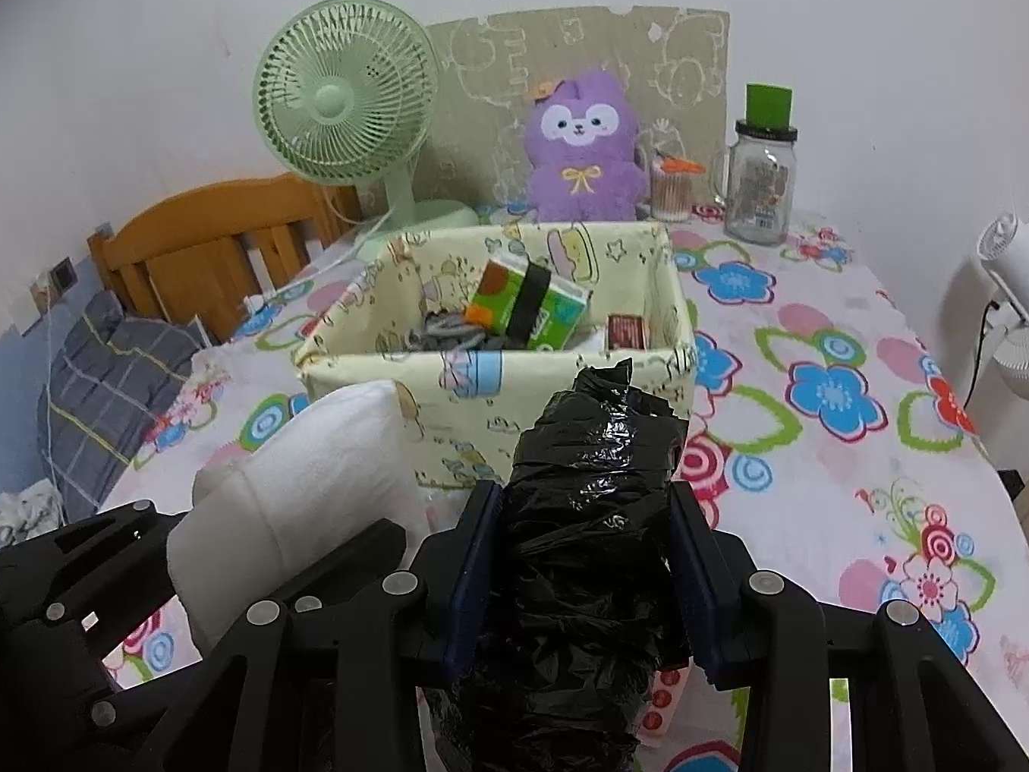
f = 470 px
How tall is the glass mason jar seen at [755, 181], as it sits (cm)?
12.5 cm
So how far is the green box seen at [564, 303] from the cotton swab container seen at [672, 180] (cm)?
31.4 cm
